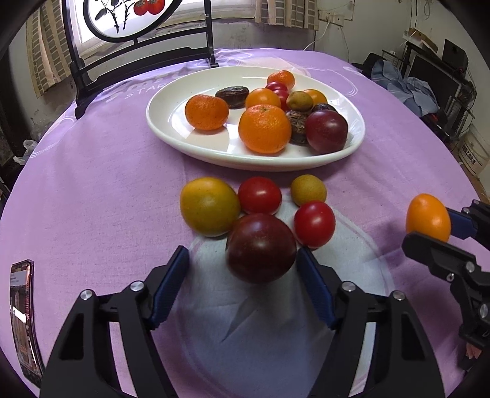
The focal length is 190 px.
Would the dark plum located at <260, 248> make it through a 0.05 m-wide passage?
yes
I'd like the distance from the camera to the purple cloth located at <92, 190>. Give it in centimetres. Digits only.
15.1
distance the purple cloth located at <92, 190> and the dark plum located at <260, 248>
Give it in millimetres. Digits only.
180
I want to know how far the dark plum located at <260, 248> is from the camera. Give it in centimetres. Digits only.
8.9
